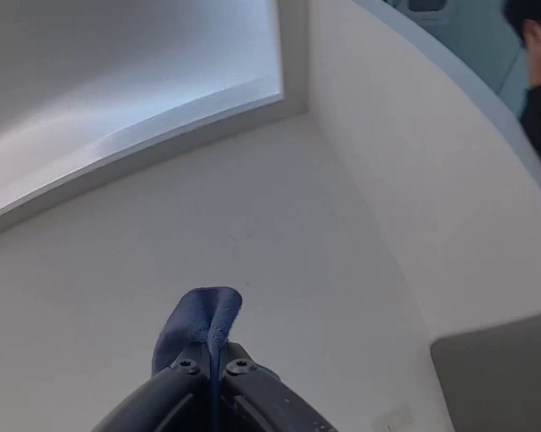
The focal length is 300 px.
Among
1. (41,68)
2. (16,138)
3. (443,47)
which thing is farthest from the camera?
(16,138)

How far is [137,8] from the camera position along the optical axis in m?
1.05

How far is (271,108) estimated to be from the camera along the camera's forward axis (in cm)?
160.3

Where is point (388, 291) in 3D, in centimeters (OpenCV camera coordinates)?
(52.8, 33.0, 123.6)

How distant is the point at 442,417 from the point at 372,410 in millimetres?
340

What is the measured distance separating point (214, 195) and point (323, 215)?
1.829ft

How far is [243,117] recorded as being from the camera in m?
1.59

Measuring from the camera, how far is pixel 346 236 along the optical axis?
4.467 feet

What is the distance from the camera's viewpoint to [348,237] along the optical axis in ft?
4.46

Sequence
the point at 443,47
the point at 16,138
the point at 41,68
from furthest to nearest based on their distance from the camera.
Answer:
the point at 16,138
the point at 41,68
the point at 443,47

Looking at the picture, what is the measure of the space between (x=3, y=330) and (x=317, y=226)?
187.4 centimetres

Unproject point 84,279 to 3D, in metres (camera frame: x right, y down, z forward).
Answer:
(-0.951, 0.338, 1.302)

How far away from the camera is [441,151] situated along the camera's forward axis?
0.80 metres

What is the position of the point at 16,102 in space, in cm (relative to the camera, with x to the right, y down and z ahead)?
(-130.5, -62.0, 108.2)

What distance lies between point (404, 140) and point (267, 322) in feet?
2.91

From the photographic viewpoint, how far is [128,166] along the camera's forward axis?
1540 millimetres

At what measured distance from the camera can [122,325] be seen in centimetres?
119.9

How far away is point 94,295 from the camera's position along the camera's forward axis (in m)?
1.27

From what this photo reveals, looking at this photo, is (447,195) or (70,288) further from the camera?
(70,288)

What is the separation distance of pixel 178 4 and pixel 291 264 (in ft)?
4.38

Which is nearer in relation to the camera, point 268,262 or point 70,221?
point 268,262

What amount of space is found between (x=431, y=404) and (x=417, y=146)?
103.8 cm

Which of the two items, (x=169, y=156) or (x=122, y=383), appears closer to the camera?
(x=122, y=383)
